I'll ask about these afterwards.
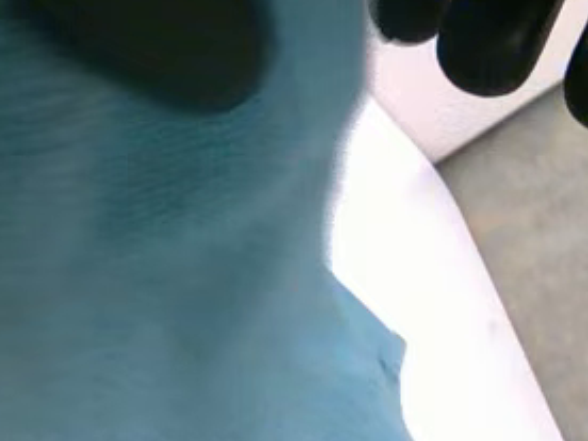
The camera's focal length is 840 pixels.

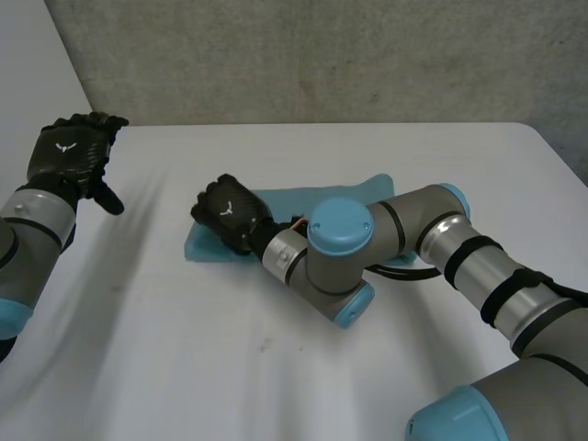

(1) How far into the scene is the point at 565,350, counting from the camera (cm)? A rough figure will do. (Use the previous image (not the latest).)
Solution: 62 centimetres.
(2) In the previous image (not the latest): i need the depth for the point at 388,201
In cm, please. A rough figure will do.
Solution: 57 centimetres.
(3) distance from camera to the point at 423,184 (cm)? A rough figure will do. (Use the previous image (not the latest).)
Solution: 69 centimetres.
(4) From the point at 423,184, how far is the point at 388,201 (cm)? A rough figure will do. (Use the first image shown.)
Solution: 13 centimetres.
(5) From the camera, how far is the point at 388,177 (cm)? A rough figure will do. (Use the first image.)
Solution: 60 centimetres.
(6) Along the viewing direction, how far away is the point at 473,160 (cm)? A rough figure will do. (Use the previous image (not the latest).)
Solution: 77 centimetres.
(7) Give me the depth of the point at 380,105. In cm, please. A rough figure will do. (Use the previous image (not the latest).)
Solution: 72 centimetres.
